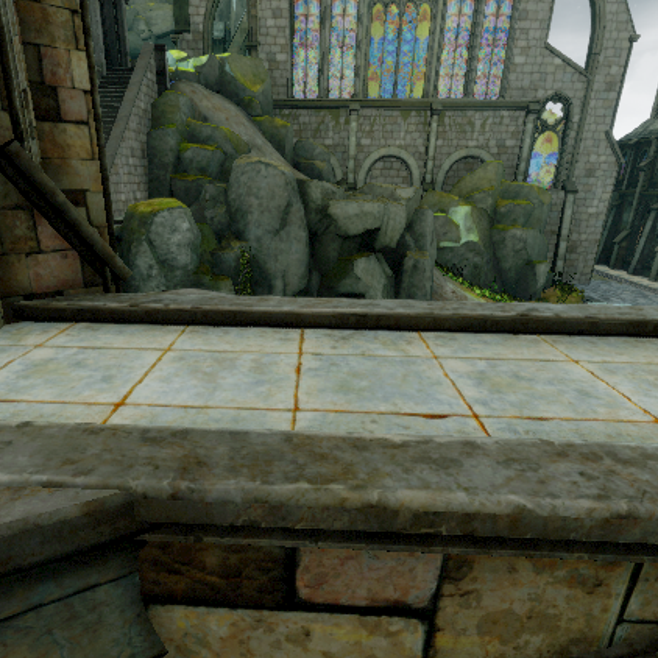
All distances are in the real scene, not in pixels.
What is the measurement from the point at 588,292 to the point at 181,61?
2824 cm

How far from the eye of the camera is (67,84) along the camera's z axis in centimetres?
722

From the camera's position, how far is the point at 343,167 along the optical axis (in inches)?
1328

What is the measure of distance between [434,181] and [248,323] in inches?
1218

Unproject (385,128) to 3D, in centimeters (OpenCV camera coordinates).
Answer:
(329, -1208, 3325)

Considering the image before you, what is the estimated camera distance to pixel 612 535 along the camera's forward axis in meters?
2.26

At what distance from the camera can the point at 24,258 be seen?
5.45 meters

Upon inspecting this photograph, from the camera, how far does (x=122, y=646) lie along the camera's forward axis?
2441mm

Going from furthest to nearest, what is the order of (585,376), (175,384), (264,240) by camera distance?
(264,240) → (585,376) → (175,384)

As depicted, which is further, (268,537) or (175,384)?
(175,384)

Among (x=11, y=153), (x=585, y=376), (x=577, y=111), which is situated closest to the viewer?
(x=585, y=376)

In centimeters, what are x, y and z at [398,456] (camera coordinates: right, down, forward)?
(35, 67, 257)

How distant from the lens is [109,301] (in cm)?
563

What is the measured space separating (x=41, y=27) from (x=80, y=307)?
4.12m

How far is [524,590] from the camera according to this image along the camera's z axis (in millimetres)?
2513

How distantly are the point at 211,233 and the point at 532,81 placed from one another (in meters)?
24.0

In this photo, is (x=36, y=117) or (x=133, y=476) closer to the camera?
(x=133, y=476)

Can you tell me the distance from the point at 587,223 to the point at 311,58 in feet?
143

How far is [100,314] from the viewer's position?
5474 mm

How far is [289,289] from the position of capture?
20.4 metres

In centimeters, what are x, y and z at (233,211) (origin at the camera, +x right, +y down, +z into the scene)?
(-379, -439, 1969)

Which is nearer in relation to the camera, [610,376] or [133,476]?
[133,476]

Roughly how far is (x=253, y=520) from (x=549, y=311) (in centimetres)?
474
